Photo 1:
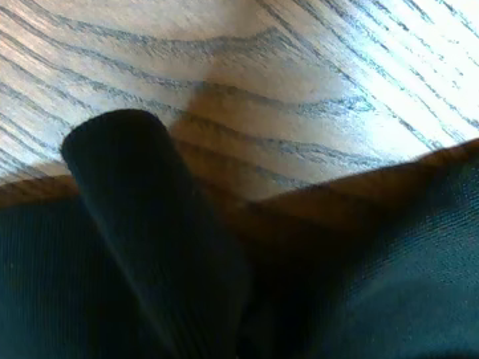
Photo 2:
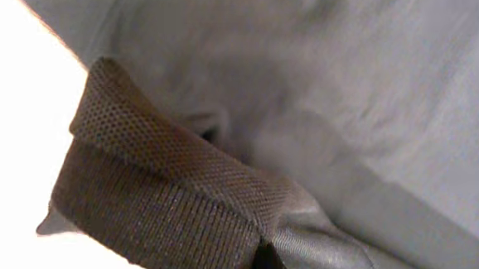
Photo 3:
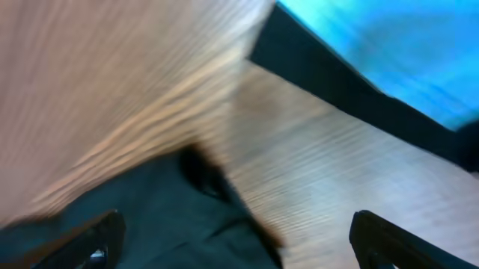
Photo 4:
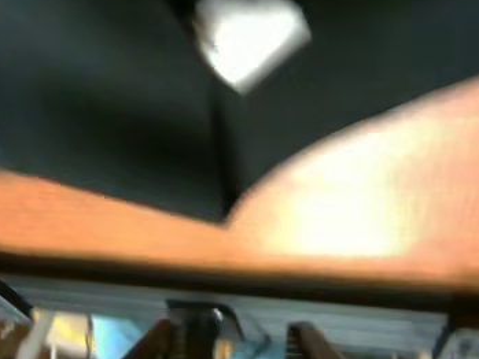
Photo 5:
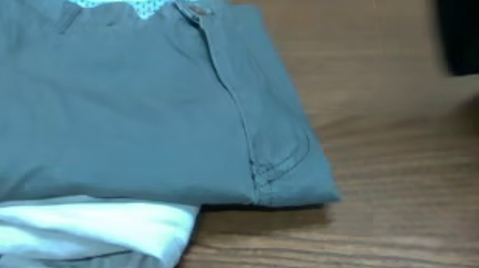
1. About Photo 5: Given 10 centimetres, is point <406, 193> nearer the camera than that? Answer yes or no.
No
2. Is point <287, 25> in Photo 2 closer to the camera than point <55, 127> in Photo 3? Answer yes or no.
Yes
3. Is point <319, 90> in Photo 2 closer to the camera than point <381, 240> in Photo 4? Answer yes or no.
Yes
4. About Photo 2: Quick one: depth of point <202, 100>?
Approx. 16.0 centimetres
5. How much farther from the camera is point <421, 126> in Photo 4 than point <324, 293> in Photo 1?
3.1 centimetres
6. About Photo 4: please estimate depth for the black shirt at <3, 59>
Approx. 18.1 centimetres
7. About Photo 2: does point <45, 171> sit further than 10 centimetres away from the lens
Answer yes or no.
Yes
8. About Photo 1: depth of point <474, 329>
Approx. 14.6 centimetres
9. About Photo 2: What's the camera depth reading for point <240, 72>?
Approx. 16.0 centimetres
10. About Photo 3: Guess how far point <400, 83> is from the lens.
Approx. 12.6 centimetres
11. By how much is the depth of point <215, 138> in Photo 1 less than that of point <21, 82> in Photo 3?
8.8 centimetres
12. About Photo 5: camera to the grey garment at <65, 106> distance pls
Approx. 30.5 centimetres
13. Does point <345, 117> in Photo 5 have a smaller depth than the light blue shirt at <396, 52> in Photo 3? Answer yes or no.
No
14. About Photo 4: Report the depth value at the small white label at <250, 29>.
Approx. 15.2 centimetres
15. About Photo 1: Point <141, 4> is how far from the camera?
Approx. 11.9 centimetres
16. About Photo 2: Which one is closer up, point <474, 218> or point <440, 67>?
Point <440, 67>
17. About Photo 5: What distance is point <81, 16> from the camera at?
Approx. 40.5 centimetres
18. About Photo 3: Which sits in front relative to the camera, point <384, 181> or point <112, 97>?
Point <384, 181>
